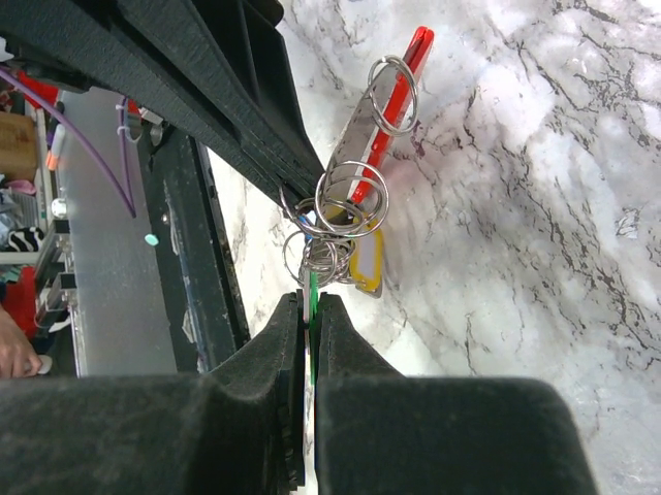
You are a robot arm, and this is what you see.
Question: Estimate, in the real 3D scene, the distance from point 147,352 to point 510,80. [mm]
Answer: My estimate is 500 mm.

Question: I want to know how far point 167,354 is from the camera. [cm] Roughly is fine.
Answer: That's 47 cm.

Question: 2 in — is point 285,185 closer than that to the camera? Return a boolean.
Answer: false

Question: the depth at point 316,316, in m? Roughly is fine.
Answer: The depth is 0.12 m.

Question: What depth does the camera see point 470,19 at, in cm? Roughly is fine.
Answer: I'd estimate 20 cm.

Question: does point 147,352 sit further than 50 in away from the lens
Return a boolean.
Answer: false

